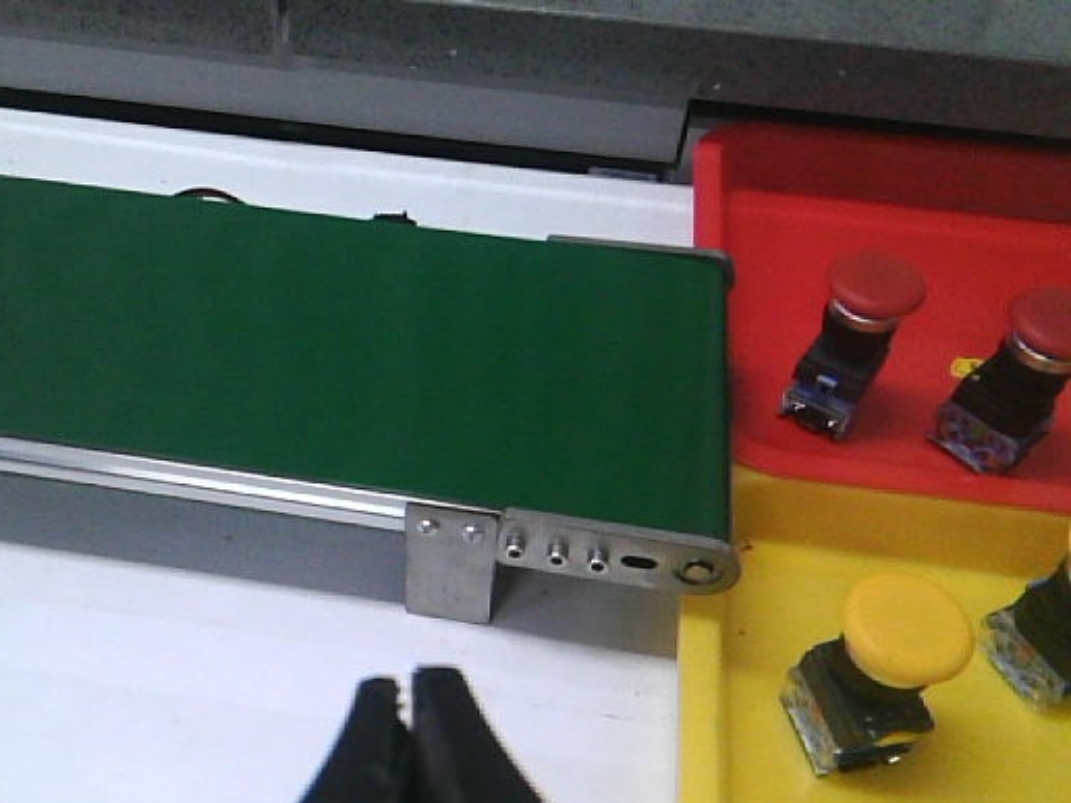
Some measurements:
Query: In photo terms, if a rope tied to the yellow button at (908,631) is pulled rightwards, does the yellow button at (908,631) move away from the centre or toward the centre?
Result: away from the centre
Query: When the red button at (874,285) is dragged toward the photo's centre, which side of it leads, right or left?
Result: left
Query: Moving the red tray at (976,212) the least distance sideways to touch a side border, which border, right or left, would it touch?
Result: right
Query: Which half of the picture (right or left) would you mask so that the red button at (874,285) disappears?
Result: right
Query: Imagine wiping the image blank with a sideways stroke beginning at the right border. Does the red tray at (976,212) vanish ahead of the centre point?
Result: yes
